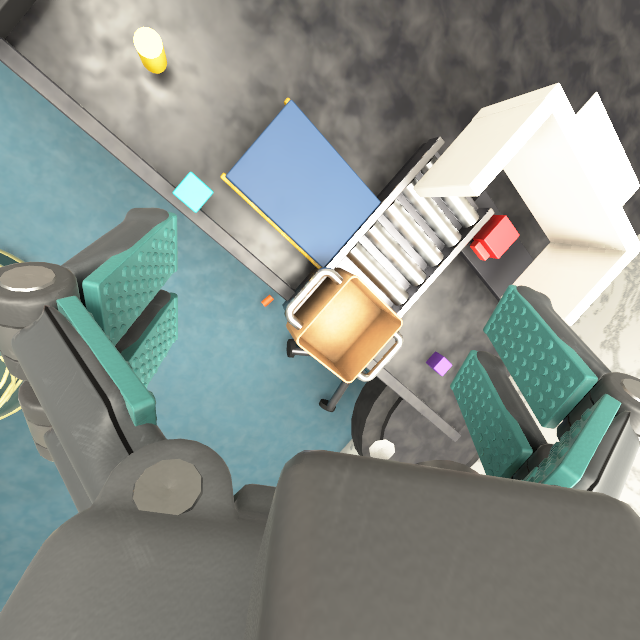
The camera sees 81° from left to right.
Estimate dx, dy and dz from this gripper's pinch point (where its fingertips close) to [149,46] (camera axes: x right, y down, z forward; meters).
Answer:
(-0.182, -0.281, 0.249)

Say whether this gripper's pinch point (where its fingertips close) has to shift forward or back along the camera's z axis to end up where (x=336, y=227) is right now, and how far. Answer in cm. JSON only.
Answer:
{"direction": "forward", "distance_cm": 36.3}

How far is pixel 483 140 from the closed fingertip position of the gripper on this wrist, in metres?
0.41

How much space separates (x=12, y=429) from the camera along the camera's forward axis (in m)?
1.32

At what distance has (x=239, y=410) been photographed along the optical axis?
5.106 feet

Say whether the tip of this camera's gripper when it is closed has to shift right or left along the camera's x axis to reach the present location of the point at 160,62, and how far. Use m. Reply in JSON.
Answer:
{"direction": "left", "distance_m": 0.180}

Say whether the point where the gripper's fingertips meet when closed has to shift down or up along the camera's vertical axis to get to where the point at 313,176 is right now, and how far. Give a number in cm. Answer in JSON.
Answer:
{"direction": "up", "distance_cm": 17.9}

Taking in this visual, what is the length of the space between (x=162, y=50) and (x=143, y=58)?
0.02m

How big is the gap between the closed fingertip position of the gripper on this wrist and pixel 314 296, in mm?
392

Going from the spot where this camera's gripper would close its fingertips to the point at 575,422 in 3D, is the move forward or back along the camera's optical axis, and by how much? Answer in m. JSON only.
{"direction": "back", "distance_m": 0.048}

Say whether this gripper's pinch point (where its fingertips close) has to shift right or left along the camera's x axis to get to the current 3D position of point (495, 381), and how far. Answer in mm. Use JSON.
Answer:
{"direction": "right", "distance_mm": 57}

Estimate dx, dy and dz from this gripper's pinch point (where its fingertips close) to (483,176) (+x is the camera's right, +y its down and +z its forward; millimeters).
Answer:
(169, -150, 259)

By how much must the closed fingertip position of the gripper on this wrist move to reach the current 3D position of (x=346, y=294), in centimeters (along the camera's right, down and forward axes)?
(3.5, -3.6, 42.3)

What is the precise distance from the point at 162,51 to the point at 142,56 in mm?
21

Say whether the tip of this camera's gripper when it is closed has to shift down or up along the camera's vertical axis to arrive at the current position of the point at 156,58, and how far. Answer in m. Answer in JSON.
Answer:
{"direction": "up", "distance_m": 0.274}

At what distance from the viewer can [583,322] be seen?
1285mm

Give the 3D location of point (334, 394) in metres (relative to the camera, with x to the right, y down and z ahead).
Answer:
(0.062, 0.317, 1.574)

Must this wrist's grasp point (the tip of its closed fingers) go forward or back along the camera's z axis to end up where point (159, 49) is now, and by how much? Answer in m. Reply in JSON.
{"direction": "forward", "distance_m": 0.252}

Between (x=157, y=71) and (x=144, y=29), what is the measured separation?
0.05 metres

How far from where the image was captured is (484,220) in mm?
561
